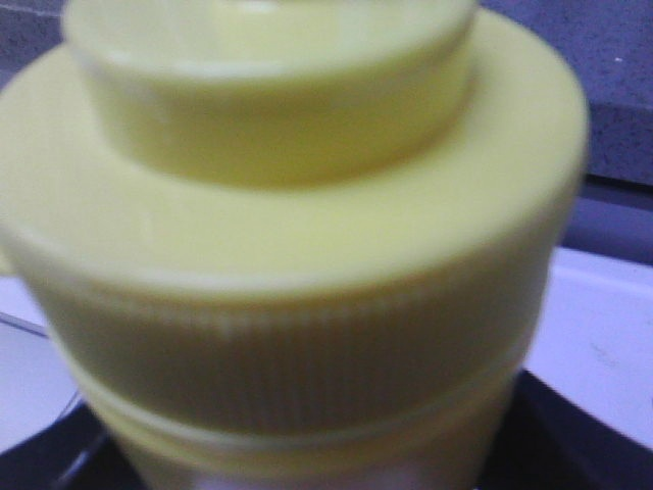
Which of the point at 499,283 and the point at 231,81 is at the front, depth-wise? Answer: the point at 231,81
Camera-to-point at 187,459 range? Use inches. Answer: 2.7 in
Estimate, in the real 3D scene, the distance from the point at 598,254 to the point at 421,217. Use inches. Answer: 11.1 in
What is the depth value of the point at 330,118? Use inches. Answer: 2.7 in
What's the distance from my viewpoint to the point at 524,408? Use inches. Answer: 2.8 in
